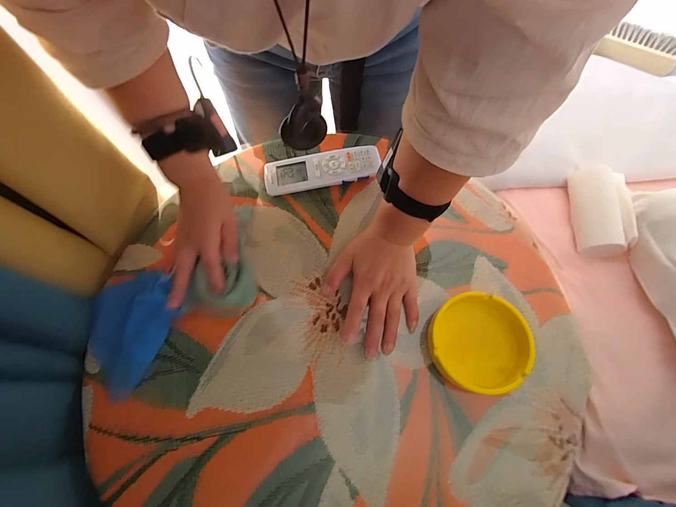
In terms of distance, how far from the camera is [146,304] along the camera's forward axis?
1.204ft

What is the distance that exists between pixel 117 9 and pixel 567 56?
13.33 inches

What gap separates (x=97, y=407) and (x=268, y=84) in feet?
1.580

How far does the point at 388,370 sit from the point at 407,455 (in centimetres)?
8.4

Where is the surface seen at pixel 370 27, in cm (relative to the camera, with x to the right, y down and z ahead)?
(2.2, -14.8, 20.9)

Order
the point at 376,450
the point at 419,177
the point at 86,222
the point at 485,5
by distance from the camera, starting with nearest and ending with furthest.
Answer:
1. the point at 485,5
2. the point at 419,177
3. the point at 376,450
4. the point at 86,222

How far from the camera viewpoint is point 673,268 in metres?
0.383

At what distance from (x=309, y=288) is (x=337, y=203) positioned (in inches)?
4.98

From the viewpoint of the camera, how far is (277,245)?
420 millimetres

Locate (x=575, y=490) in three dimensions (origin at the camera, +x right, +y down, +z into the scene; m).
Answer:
(0.264, 0.263, 0.354)

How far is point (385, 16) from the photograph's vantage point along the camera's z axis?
0.197 m

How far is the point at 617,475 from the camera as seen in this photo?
343 millimetres

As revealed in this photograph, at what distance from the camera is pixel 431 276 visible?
15.90 inches

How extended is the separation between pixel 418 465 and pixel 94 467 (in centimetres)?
33.3

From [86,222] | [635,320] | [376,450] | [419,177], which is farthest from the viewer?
[635,320]

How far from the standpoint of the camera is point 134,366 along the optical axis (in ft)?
1.150

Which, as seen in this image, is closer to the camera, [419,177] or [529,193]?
[419,177]

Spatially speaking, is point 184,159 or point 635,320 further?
point 635,320

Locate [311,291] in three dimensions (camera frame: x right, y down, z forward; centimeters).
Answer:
(-3.4, 4.8, 39.7)

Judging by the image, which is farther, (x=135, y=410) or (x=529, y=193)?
(x=529, y=193)

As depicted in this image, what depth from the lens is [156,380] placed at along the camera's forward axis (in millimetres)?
356

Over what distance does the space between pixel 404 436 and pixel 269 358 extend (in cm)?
16.8

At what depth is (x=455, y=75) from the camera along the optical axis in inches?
8.44
